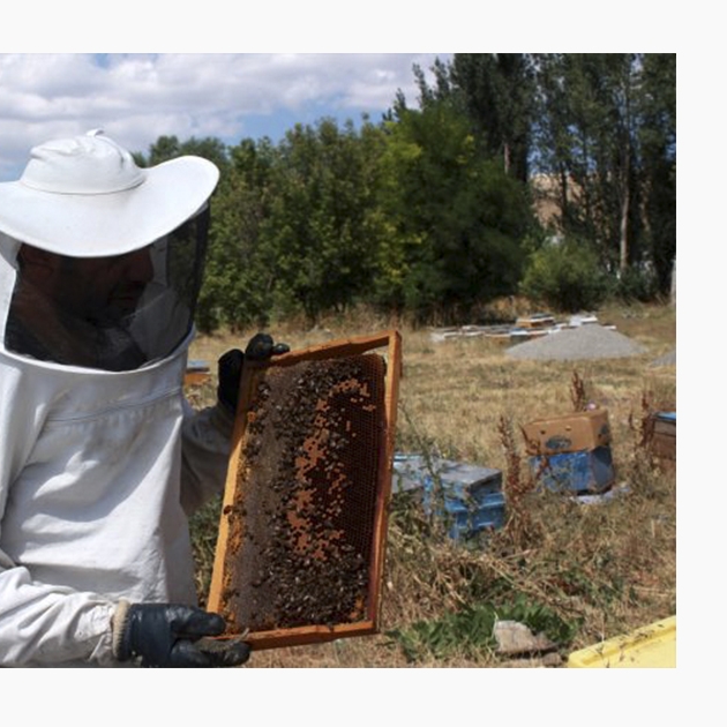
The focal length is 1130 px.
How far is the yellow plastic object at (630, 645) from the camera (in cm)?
321.3
